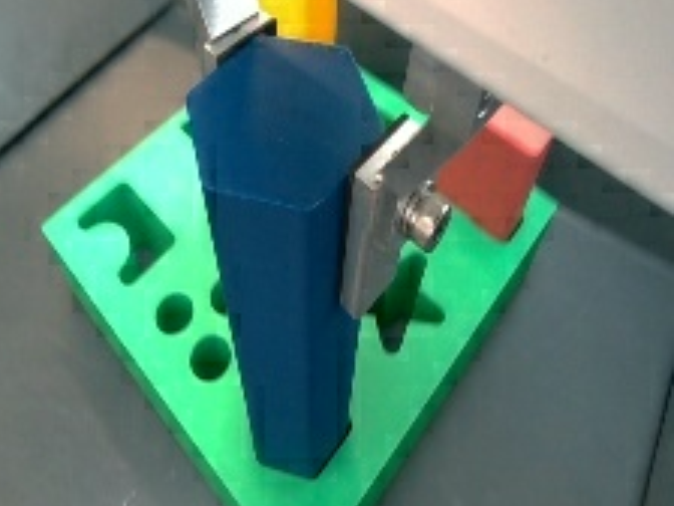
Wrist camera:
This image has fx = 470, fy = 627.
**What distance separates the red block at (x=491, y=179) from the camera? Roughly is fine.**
256 mm

